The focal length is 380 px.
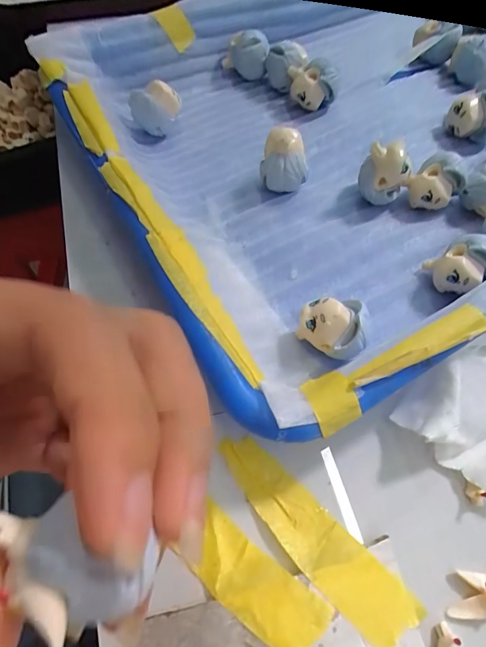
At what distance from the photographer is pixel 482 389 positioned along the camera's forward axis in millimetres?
138

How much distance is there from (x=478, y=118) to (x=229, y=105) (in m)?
0.138

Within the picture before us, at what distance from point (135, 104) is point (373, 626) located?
0.853 ft

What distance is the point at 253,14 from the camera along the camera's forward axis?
23.8cm

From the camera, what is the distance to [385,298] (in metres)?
0.169

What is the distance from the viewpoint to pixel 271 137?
182 millimetres

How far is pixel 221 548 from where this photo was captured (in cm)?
12.7

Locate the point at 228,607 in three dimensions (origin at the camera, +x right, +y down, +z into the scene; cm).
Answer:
(-0.4, 9.1, 11.8)

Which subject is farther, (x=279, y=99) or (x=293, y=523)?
(x=279, y=99)

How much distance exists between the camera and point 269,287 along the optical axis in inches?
6.77

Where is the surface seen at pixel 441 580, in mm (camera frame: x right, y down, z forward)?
(68, 88, 121)

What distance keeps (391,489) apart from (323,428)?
0.143 feet

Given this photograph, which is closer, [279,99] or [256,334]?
[256,334]

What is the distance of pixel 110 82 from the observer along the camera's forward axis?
9.42 inches

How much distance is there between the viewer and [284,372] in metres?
0.150

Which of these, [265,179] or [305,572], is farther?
[265,179]

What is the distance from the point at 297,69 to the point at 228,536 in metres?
0.236

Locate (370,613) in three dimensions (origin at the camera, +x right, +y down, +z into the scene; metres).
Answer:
(0.041, 0.093, 0.115)

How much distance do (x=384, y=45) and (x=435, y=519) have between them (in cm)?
31.8

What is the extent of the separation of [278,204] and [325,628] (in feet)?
0.575

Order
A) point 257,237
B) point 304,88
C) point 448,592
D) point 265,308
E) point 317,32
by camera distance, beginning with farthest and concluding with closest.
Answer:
point 317,32
point 304,88
point 257,237
point 265,308
point 448,592

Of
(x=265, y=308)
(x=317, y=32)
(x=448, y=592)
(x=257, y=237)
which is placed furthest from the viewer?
(x=317, y=32)

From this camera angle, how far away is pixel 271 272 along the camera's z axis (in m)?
0.176
